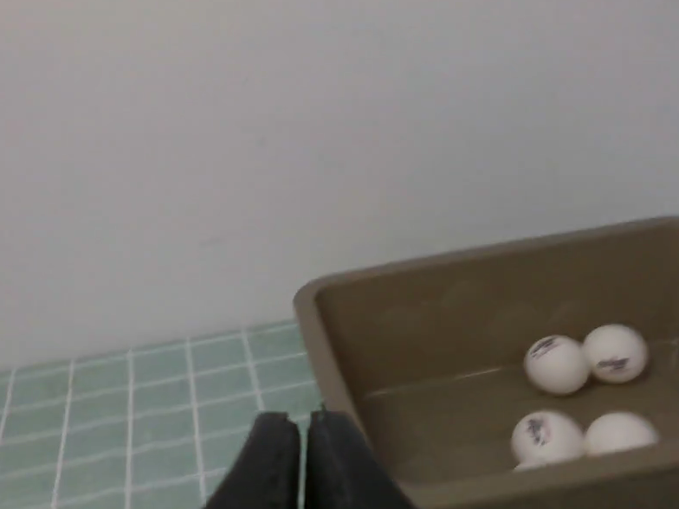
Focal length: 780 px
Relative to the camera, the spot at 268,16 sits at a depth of 54 centimeters.
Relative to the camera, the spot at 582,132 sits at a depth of 66 centimeters.
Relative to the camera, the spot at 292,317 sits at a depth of 67 centimeters.
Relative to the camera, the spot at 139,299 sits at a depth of 63 centimeters.
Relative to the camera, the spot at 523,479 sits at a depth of 35 centimeters.
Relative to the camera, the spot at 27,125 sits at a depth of 54 centimeters.
